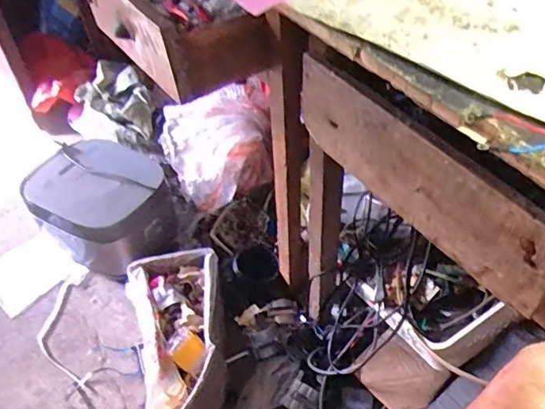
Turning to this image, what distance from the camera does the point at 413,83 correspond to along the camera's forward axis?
49.4cm

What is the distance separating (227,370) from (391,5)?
0.830 meters

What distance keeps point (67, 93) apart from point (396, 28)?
1246 millimetres

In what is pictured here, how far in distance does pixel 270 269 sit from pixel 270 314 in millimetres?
106

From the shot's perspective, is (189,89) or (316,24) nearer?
(316,24)

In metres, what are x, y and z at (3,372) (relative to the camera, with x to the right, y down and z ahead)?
(-0.565, 0.358, 1.137)

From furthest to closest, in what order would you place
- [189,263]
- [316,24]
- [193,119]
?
[193,119] > [189,263] > [316,24]

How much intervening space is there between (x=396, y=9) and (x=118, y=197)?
789 millimetres

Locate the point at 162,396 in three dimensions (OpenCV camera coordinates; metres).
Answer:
(-0.211, 0.371, 1.003)

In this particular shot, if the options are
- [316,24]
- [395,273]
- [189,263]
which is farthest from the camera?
[189,263]

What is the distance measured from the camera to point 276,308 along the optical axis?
119.1 centimetres

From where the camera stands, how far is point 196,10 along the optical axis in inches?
32.00

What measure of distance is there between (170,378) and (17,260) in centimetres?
57.8

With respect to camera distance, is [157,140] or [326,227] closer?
[326,227]

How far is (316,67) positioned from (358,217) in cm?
47.0

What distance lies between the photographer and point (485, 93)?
47.7 centimetres

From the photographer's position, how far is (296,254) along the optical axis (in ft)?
3.868

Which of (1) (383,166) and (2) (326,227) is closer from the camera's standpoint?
(1) (383,166)

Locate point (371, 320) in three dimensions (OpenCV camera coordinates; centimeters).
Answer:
(18.6, 21.8, 94.9)

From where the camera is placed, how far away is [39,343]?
47.37 inches

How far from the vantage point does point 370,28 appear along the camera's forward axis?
55.9 centimetres

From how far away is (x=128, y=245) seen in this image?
1.280 m

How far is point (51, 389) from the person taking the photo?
112.0cm
